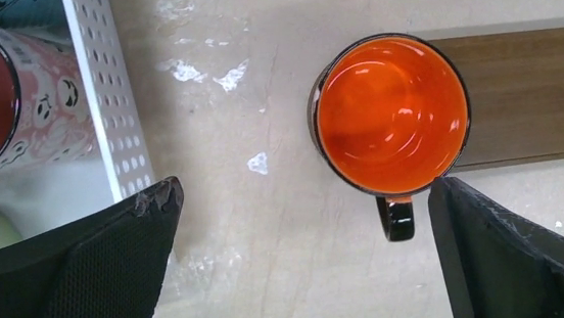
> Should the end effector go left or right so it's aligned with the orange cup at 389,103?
right
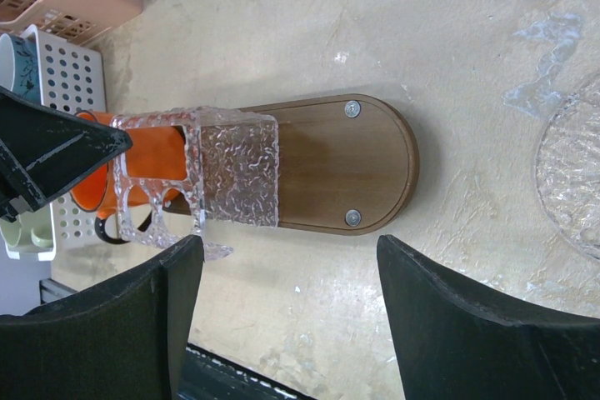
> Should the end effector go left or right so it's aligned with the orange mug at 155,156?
left
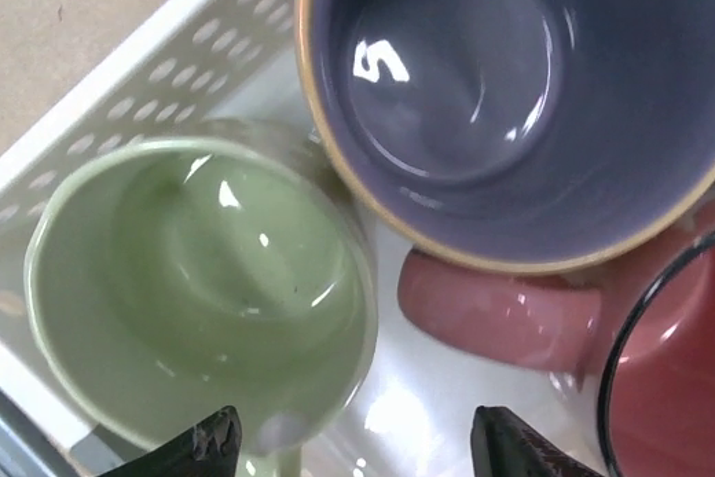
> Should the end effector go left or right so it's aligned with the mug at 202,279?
left
